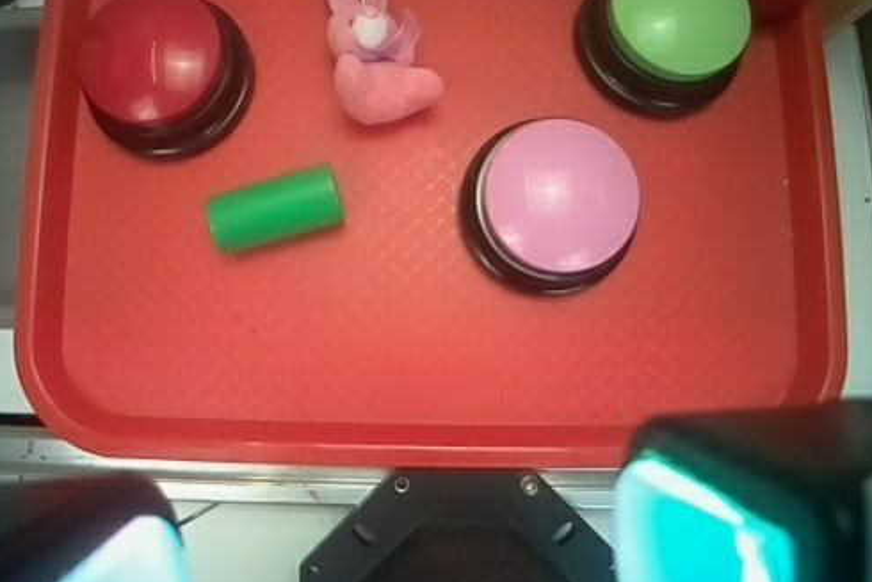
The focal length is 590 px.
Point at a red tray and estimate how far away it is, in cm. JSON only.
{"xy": [403, 378], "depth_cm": 29.4}
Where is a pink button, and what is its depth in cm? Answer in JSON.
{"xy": [557, 200], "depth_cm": 26.6}
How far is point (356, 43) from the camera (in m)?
0.273
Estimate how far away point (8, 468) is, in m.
0.291
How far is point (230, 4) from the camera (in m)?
0.311
